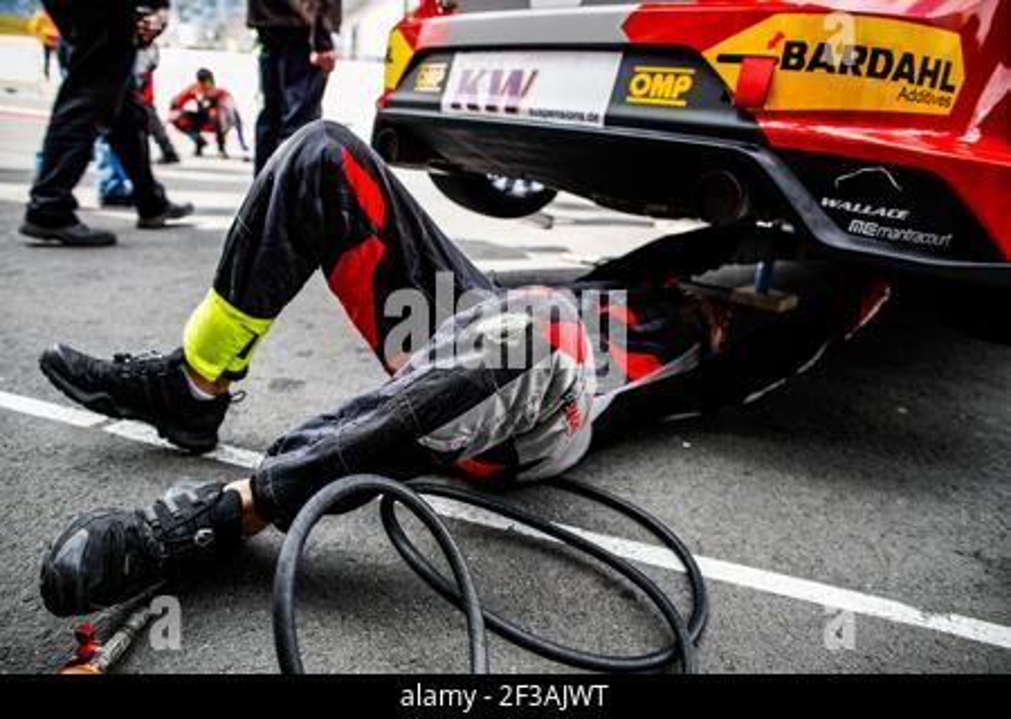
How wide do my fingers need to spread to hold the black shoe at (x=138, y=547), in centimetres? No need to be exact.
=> approximately 11 centimetres
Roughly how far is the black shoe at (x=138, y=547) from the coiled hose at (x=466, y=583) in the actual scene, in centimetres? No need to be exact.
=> approximately 45 centimetres
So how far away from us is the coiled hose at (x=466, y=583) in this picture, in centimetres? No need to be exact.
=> approximately 134 centimetres
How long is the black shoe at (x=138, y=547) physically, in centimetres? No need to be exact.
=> approximately 30 centimetres
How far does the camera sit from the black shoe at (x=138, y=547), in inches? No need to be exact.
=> approximately 53 inches
